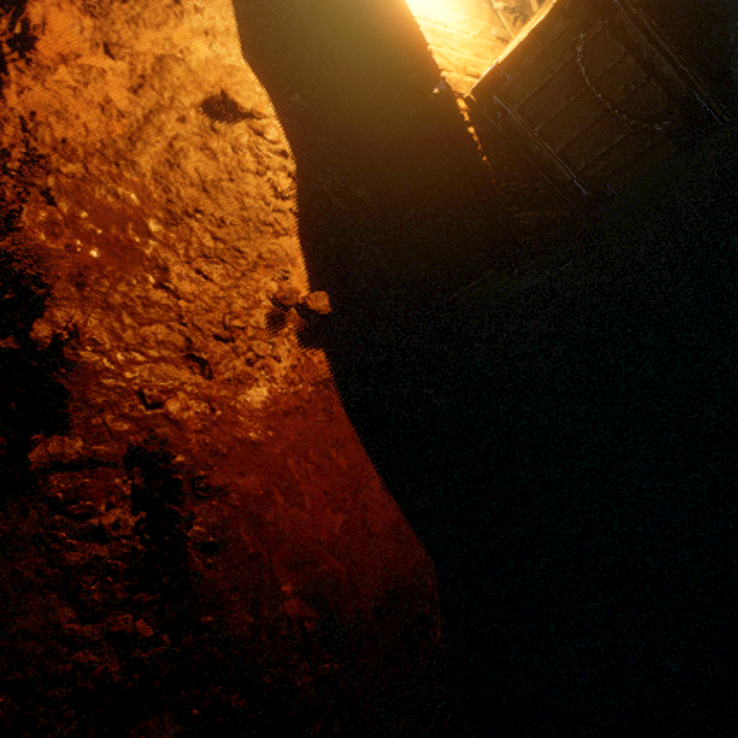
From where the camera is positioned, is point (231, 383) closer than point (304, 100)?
Yes

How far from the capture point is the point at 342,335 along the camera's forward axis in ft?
10.5

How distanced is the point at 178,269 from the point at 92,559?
1361mm

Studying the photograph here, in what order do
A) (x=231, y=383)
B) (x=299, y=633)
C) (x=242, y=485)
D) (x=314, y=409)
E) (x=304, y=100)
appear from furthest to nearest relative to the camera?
(x=304, y=100) > (x=314, y=409) > (x=231, y=383) > (x=242, y=485) > (x=299, y=633)

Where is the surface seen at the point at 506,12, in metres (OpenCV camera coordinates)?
(0.98, -2.56, 3.69)

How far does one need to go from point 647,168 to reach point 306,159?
1907 millimetres

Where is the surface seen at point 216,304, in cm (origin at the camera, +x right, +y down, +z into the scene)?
(-78, -34, 283)

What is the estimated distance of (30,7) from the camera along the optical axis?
2733 mm

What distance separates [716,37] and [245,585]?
148 inches

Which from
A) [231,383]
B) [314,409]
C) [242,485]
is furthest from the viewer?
[314,409]

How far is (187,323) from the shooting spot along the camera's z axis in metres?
2.70

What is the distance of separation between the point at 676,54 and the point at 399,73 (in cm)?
152

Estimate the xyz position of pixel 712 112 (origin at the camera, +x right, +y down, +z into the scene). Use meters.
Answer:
(1.62, -1.20, 2.43)

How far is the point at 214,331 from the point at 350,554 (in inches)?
48.9

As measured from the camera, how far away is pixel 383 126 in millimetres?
3352

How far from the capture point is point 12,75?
260 centimetres

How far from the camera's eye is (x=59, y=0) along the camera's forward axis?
285 centimetres

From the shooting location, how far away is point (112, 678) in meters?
1.99

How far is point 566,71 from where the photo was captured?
2.60 m

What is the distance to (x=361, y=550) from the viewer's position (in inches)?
104

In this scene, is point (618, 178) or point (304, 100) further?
point (304, 100)

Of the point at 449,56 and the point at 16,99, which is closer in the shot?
the point at 16,99

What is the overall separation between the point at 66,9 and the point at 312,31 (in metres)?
1.66
